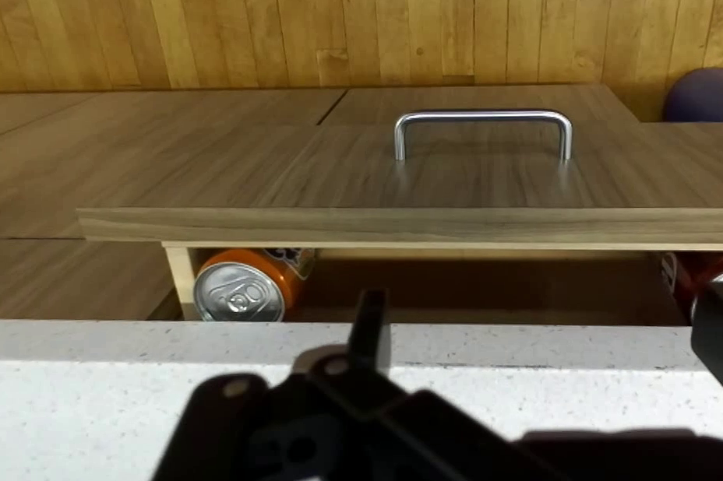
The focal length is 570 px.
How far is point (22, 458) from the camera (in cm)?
32.5
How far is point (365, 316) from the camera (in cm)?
13.8
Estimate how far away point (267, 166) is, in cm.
34.9
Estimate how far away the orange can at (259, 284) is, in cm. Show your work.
True span: about 6.1 cm
Opposite edges: (195, 284), (303, 284)
Span in the image = 303 - 195 = 108 px
Depth = focal length * true span / span in the image = 570 * 6.1 / 108 = 32.2 cm
